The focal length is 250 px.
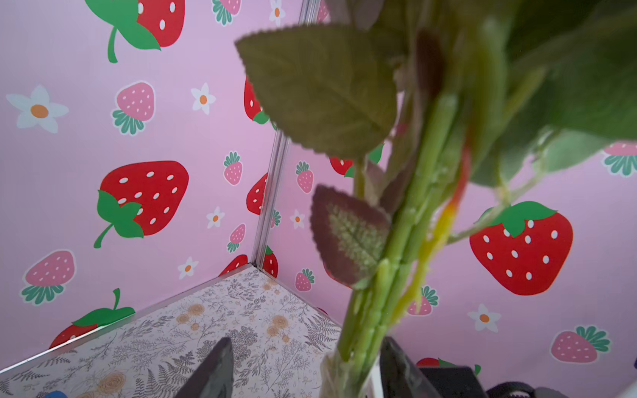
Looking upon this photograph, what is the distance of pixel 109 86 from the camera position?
1.336 ft

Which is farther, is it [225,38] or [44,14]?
[225,38]

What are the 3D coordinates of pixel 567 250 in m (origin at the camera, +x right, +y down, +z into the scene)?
(0.489, 0.095, 0.515)

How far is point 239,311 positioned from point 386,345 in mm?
659

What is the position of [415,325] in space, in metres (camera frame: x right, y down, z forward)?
(0.252, 0.310, 0.668)

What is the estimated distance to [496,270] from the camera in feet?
1.880

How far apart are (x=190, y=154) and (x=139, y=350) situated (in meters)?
0.395

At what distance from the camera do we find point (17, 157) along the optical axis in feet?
1.117

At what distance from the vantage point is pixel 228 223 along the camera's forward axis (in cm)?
75.1

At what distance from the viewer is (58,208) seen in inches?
15.68

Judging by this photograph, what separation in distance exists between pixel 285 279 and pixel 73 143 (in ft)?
2.127

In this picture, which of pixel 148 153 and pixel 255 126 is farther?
pixel 255 126

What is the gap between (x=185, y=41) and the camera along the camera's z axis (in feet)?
1.605

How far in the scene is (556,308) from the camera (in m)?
0.531

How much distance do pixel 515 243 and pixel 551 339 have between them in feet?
0.641

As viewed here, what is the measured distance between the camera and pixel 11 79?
0.315m

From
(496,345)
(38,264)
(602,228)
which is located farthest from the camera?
(496,345)
